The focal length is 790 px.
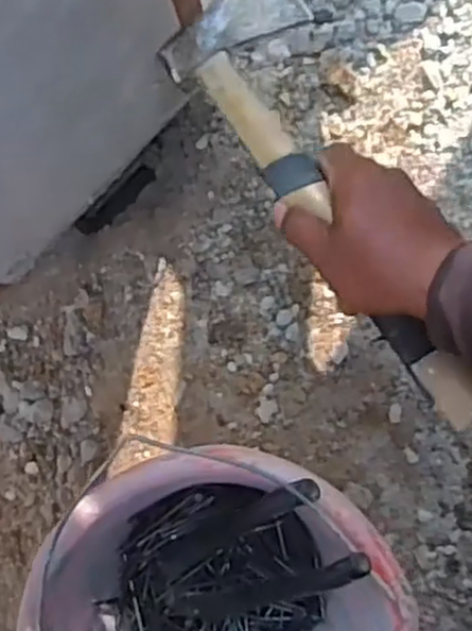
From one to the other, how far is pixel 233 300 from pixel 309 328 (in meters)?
0.066

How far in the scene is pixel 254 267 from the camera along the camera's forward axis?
654 millimetres

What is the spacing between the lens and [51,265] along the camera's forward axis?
695 millimetres

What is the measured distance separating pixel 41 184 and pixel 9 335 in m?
0.168

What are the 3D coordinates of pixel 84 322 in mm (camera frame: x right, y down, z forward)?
(-131, 6, 675)

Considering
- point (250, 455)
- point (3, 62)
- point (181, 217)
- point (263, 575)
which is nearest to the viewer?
point (3, 62)

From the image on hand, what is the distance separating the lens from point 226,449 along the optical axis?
48.9 centimetres

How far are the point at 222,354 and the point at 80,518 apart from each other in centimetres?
21.6

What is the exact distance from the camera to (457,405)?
45.1 cm

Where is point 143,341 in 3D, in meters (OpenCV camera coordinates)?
(-0.078, 0.022, 0.663)

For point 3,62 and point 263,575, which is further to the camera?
point 263,575

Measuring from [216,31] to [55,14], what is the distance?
0.507ft

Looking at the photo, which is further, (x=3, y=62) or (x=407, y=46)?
(x=407, y=46)

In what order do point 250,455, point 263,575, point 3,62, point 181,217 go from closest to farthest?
point 3,62 → point 250,455 → point 263,575 → point 181,217

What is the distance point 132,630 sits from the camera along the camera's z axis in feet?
1.955

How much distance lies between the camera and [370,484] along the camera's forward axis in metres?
0.630

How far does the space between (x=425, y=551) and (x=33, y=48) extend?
45.9 cm

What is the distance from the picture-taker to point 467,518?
613mm

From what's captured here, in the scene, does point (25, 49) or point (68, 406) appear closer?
point (25, 49)

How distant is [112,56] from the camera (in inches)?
19.93

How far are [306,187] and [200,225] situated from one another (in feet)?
0.591

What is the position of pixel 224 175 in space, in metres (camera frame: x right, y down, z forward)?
(-0.010, -0.118, 0.674)

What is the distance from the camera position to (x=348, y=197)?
45.8 cm
